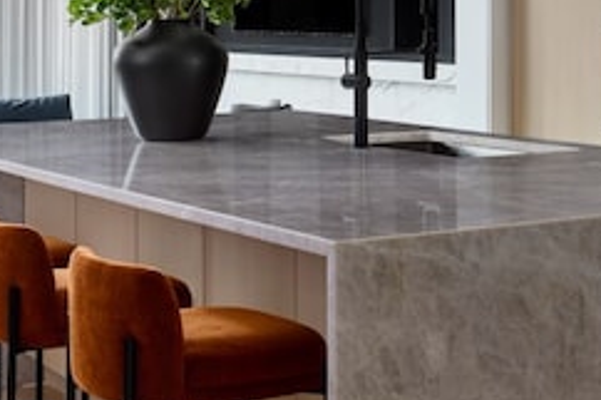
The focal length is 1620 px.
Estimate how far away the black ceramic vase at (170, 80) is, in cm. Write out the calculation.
Endpoints: (170, 19), (170, 143)
Actual span ≈ 31.7 cm
Span in the image = 143 − 19 = 124 px
Distance = focal length × actual span ÷ span in the image = 1620 × 31.7 ÷ 124 = 414.1 cm
